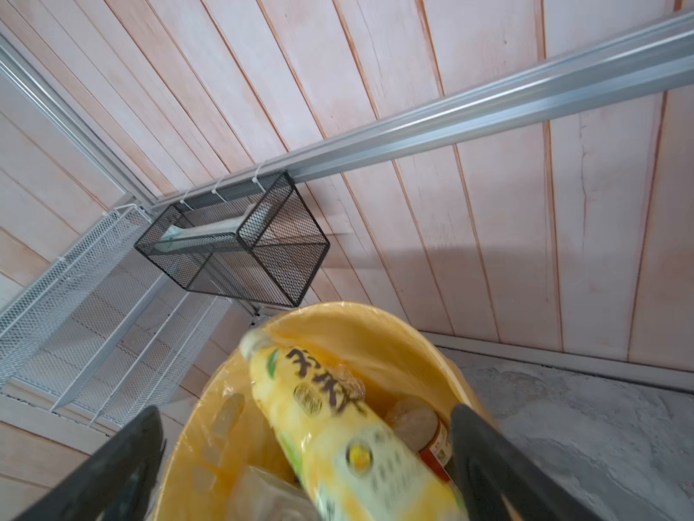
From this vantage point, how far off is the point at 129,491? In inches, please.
2.8
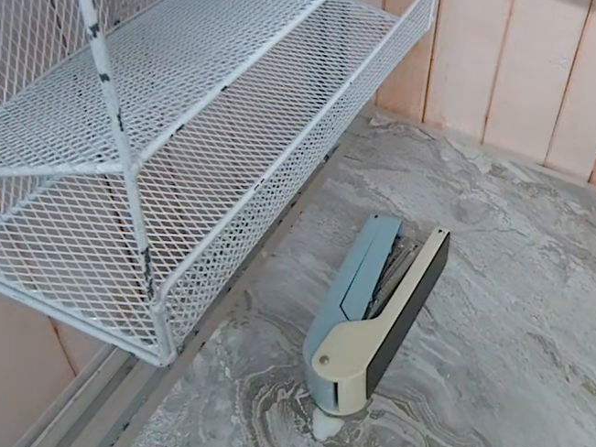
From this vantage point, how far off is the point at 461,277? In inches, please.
19.3
